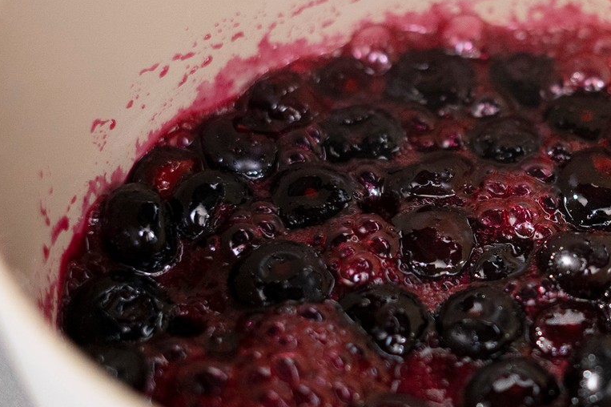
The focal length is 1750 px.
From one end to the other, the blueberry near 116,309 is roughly 1.7 centimetres.
